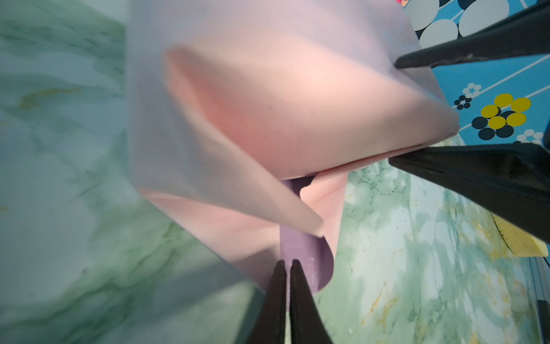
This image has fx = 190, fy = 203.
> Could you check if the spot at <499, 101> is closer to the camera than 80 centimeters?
yep
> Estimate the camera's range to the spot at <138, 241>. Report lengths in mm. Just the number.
74
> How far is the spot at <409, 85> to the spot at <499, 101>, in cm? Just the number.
57.5
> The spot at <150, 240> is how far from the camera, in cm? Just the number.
7.6
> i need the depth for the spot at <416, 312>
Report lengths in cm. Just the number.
14.5
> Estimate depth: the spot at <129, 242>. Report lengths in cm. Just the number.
7.3
